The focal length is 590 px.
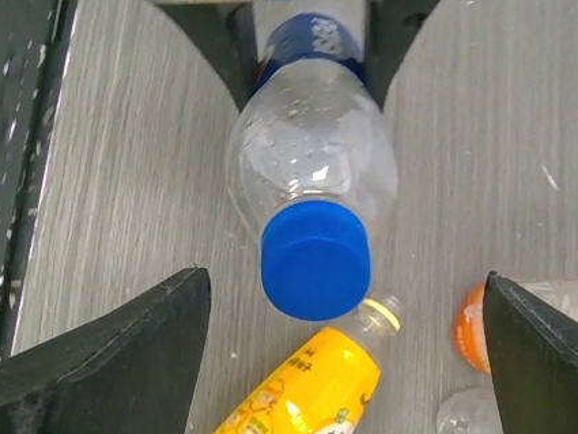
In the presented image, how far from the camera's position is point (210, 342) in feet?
1.254

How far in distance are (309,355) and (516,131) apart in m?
0.257

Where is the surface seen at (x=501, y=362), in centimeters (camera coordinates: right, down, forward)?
(4.6, 3.2, 12.3)

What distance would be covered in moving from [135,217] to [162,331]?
0.896ft

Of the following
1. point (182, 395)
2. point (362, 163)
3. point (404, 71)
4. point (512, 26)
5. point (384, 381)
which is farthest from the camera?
point (512, 26)

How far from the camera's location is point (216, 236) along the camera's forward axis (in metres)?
0.393

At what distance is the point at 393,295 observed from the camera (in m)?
0.419

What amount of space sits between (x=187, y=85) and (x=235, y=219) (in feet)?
0.313

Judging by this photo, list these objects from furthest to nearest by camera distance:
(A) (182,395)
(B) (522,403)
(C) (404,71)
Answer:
(C) (404,71) → (A) (182,395) → (B) (522,403)

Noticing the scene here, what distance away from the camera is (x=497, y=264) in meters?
0.445

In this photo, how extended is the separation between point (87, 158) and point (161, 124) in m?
0.050

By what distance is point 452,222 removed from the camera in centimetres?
43.9

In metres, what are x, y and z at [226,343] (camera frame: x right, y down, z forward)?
(-0.039, 0.081, 0.385)

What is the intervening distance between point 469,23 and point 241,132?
13.35 inches

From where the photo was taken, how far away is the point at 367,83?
230 millimetres

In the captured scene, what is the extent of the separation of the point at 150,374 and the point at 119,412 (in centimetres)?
1.5

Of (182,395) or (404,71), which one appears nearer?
(182,395)

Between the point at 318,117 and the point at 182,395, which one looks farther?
the point at 318,117

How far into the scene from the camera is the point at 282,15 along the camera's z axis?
1.217 feet

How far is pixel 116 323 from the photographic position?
11.0 cm

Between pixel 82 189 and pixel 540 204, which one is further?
pixel 540 204

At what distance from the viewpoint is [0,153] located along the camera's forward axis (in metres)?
0.366

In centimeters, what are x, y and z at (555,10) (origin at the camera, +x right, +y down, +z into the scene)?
(23.5, -18.3, 49.5)
